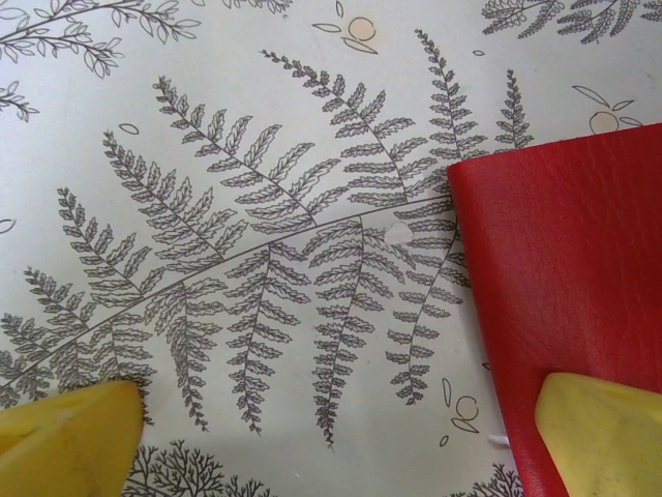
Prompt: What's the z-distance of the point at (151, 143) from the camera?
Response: Approximately 0.103 metres

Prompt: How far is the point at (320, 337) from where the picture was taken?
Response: Approximately 0.101 metres

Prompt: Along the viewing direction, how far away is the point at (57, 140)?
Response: Approximately 0.102 metres

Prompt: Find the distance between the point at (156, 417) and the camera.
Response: Approximately 0.096 metres

